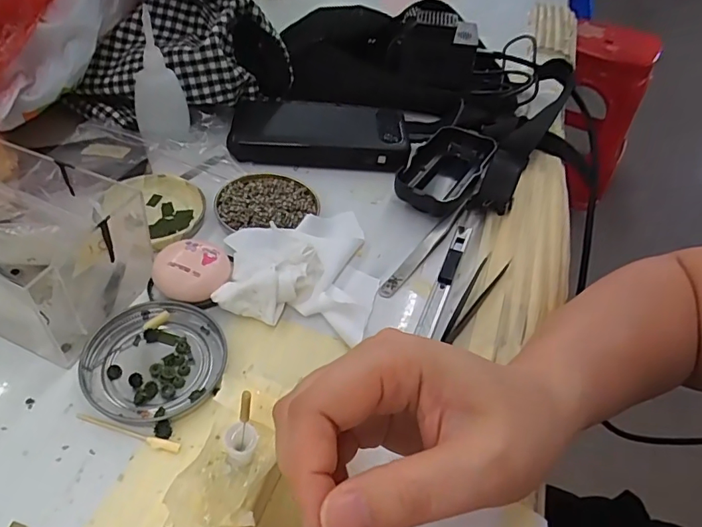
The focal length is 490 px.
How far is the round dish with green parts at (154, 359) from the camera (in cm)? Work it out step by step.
Endpoints: (78, 363), (226, 363)
Actual size ≈ 8.5 cm
Size in pixels = 226 - 78 = 148 px
Depth = focal length · actual size / size in pixels = 490 · 8.5 / 148 = 28.1 cm
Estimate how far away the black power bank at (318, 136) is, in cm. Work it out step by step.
Endpoints: (229, 131), (410, 142)
Actual size ≈ 16.6 cm
Size in pixels = √((410 - 229)² + (142 - 131)²) = 181 px
Depth = focal length · actual size / size in pixels = 490 · 16.6 / 181 = 44.9 cm
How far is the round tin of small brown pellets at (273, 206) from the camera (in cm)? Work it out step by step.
Endpoints: (214, 206), (319, 201)
Actual size ≈ 8.2 cm
Size in pixels = √((319 - 214)² + (206 - 201)²) = 105 px
Depth = focal length · actual size / size in pixels = 490 · 8.2 / 105 = 38.3 cm
